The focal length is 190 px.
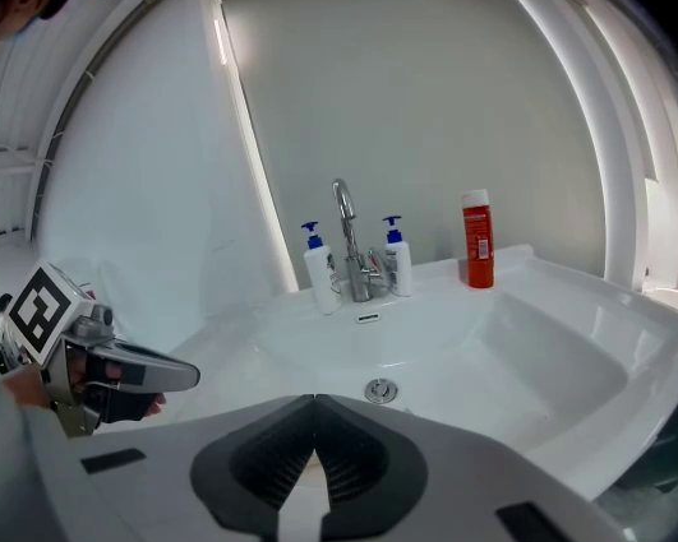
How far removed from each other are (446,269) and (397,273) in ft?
0.530

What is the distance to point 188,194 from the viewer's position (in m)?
0.493

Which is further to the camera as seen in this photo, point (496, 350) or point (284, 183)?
point (284, 183)

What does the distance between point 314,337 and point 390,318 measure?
17.0 centimetres

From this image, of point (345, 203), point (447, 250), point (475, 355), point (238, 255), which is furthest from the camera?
point (447, 250)

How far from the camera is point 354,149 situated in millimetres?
574

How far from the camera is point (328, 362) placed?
1.352 ft

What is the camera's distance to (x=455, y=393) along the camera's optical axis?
0.277 m

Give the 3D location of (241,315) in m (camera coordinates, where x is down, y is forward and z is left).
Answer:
(0.126, 0.506, 0.280)

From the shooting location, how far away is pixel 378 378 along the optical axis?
1.207ft

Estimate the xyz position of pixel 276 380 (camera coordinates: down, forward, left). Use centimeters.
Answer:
(26.0, 39.9, 14.7)

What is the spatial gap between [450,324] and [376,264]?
206 mm

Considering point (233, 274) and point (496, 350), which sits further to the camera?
point (233, 274)

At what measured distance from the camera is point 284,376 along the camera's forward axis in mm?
408

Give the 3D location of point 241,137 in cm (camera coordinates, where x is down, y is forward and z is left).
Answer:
(-43.3, 51.3, 29.2)

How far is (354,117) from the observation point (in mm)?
551

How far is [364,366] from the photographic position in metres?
0.402

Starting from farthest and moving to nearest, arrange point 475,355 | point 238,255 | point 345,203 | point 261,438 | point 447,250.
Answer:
1. point 447,250
2. point 238,255
3. point 475,355
4. point 345,203
5. point 261,438

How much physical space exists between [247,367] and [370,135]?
0.738m

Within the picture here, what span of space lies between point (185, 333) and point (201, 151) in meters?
0.645

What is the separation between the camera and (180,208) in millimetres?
504

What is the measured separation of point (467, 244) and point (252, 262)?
0.549m

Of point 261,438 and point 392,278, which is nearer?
point 261,438
